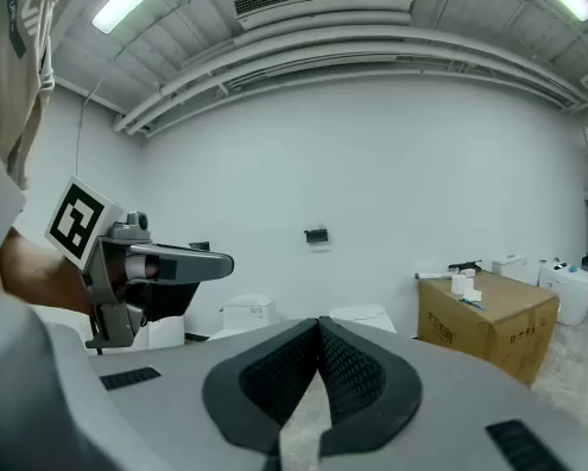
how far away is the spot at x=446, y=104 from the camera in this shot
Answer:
about 1077 mm
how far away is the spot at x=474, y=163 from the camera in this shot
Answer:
about 1042 mm
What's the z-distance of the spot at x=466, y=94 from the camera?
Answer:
about 997 mm
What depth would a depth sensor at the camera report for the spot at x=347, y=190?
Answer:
about 1359 mm
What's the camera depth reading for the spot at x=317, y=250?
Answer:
about 1433 mm
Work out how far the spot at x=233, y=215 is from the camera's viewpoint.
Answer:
about 1629 mm
